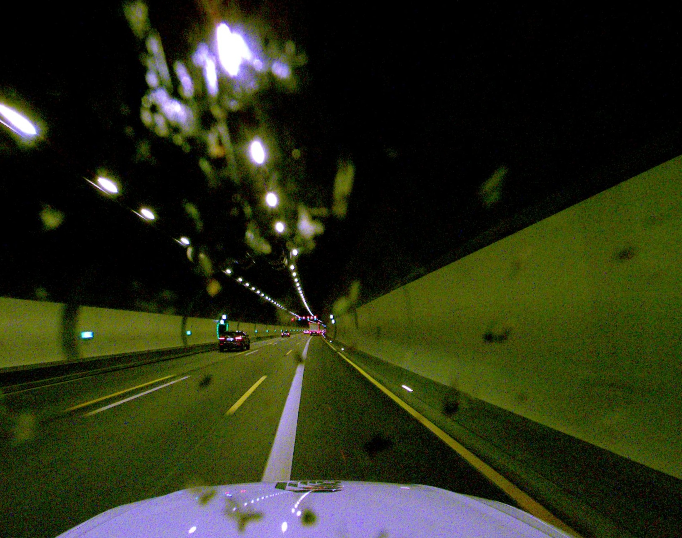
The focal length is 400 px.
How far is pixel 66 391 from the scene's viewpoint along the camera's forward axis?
34.5 feet

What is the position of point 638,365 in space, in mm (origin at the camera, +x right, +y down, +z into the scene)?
(3269, 1085, 4727)

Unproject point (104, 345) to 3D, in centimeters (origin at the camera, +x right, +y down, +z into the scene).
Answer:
(-1503, 471, 2390)

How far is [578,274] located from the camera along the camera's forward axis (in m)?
5.87

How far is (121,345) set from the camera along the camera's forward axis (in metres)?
26.1

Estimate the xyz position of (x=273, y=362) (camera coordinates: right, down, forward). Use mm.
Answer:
(-3351, 4556, 19286)

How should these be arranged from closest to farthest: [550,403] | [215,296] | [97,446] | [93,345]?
[97,446], [550,403], [93,345], [215,296]

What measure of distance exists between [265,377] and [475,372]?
727cm

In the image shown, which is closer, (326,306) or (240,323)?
(326,306)

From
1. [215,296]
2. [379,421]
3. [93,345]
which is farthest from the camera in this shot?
[215,296]

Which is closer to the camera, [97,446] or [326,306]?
[97,446]

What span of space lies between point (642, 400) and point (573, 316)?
5.16 ft

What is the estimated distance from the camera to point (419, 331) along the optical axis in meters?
13.6

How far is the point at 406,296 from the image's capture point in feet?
49.7

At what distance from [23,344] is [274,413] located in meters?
16.2

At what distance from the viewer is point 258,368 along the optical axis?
16.2 metres

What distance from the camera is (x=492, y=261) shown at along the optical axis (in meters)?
8.26

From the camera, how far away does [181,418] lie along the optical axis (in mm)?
6925

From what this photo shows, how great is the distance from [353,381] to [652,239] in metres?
8.24

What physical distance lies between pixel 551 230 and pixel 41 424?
9088 millimetres

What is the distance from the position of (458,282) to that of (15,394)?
452 inches

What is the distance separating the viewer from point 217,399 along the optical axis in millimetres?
8903

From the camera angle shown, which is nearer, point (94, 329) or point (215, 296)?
point (94, 329)
